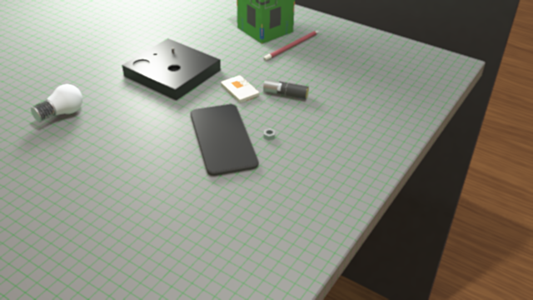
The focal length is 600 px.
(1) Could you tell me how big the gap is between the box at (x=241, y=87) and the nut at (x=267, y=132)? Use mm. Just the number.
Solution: 85
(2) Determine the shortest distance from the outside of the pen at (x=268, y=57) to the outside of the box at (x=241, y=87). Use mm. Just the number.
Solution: 70
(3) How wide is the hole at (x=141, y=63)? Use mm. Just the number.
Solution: 28
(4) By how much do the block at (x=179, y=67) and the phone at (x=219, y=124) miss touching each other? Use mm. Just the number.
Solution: 44
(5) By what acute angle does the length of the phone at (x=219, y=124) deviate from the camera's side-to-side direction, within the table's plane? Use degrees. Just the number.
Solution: 75
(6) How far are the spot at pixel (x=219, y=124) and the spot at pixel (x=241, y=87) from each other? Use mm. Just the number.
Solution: 100
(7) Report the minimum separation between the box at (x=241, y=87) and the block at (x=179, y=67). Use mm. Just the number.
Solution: 30
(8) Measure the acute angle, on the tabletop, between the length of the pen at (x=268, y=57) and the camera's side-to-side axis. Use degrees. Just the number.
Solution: 45
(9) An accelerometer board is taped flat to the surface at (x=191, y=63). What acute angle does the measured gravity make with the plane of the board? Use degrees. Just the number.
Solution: 90
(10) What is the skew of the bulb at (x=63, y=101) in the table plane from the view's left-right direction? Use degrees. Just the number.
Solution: 48
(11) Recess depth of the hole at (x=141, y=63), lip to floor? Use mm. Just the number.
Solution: 3
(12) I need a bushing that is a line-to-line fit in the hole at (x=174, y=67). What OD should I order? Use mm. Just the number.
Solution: 22
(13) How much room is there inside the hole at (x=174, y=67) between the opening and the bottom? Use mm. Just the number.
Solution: 8
